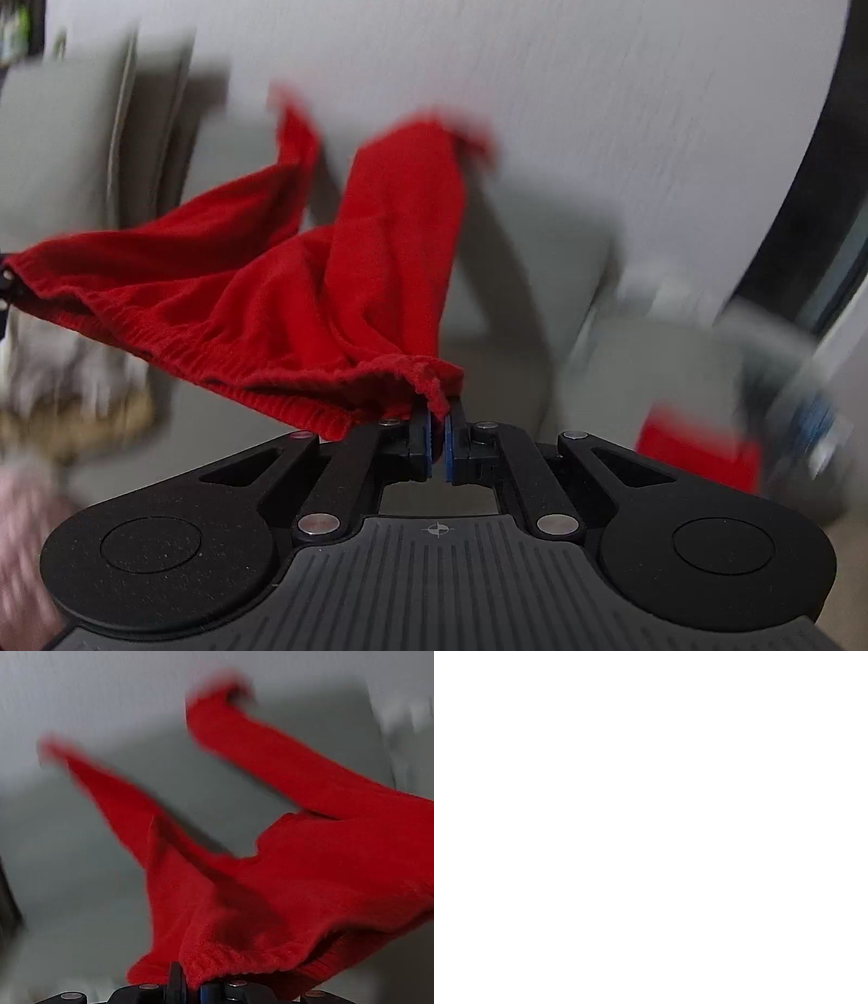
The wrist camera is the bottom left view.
[request] For the spot at (144, 920) and the spot at (121, 861), whose distance to the camera is larger?
[reply] Probably the spot at (121, 861).
[request] Checking: how far is the grey sofa at (72, 852) from the spot at (43, 870)?
[reply] approx 83 millimetres
[request] is the camera less than 500 millimetres away from the grey sofa at (72, 852)
[reply] Nope
